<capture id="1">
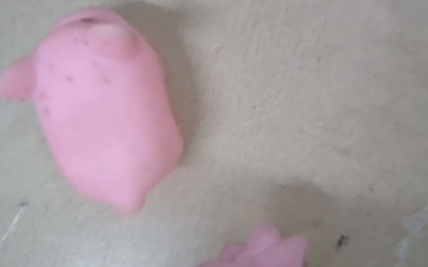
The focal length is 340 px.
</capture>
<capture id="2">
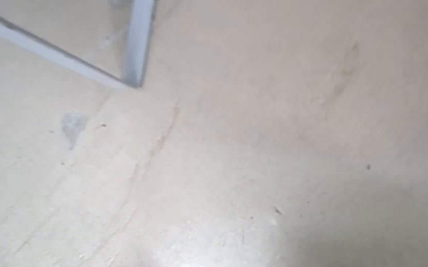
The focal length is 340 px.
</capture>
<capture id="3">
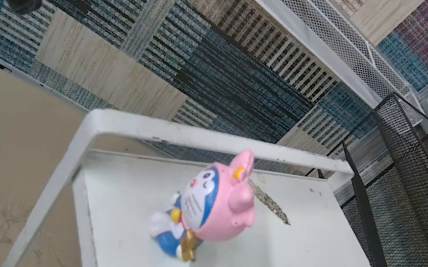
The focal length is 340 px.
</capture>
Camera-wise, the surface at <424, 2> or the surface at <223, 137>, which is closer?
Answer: The surface at <223, 137>
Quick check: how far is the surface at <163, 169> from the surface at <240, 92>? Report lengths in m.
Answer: 0.516 meters
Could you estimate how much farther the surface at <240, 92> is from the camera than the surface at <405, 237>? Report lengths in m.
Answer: 0.118 meters
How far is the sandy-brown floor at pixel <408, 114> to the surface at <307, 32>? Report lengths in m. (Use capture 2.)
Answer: 0.051 meters
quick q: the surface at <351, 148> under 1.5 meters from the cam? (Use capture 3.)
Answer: Yes
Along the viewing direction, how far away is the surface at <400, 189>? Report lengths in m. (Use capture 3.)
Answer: 0.608 meters
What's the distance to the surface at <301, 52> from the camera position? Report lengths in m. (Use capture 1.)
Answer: 0.099 meters
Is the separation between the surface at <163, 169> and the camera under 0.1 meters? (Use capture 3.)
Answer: No
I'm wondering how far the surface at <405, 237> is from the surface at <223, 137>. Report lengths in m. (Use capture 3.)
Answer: 0.532 meters
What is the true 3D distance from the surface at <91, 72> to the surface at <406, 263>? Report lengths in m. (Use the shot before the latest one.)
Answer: 0.139 meters
